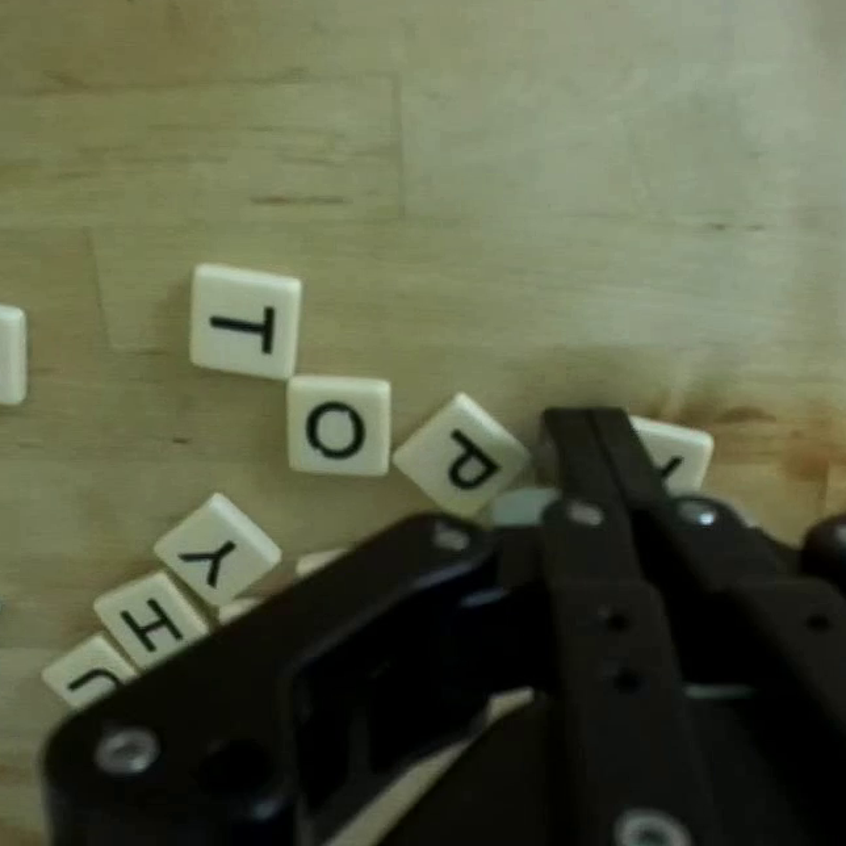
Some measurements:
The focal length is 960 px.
**Question:** Jaw opening for the partly hidden tile at pixel (220, 552)?
**Answer:** 19 mm

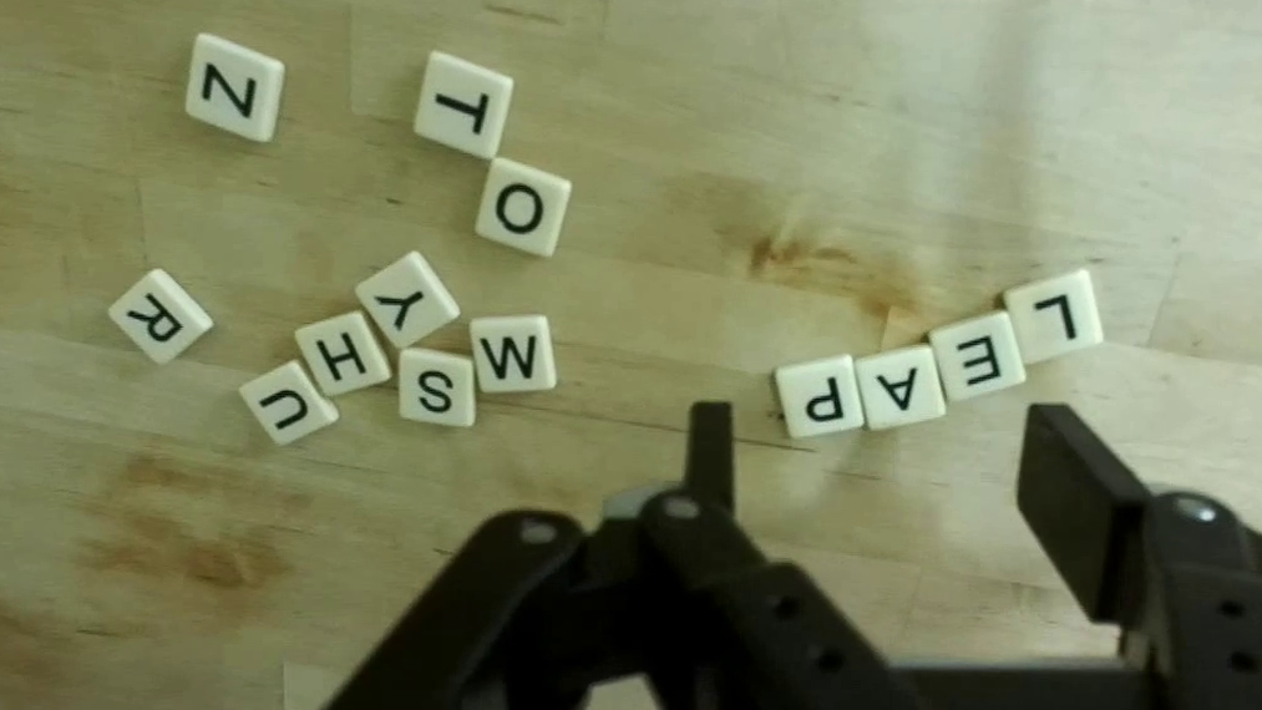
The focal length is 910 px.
**Question:** Jaw opening for the lettered tile at pixel (238, 76)?
**Answer:** 20 mm

